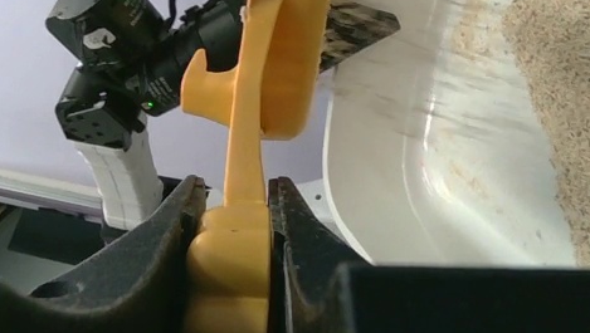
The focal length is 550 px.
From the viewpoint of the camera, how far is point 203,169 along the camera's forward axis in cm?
90.3

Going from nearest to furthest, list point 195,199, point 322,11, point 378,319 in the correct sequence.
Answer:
1. point 378,319
2. point 195,199
3. point 322,11

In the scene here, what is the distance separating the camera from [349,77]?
0.417 meters

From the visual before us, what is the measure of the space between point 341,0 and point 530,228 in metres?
0.202

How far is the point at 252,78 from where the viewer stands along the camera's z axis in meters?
0.175

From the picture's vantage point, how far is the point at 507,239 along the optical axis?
0.375 metres

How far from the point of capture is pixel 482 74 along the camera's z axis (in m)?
0.382

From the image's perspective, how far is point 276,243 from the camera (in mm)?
110

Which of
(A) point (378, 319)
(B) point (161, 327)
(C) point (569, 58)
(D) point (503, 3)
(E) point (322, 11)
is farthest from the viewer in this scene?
(D) point (503, 3)

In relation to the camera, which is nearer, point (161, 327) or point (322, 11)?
point (161, 327)

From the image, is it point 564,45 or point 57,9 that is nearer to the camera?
point 564,45

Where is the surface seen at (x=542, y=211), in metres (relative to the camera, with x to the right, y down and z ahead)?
(0.154, 0.028, 0.351)

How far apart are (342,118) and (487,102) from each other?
107mm

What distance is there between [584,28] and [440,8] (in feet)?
0.380

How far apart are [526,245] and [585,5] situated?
0.499ft

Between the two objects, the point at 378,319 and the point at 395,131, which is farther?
the point at 395,131

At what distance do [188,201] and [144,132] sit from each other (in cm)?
41.7

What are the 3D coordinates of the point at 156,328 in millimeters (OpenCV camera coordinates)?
(-22, 26, 87)

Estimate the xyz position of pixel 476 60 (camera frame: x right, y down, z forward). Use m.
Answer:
(0.128, -0.075, 0.387)

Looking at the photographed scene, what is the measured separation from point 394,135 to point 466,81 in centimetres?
7.3

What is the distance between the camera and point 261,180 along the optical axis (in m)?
0.132

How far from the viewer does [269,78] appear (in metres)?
0.202

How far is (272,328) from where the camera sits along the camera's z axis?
10.0cm
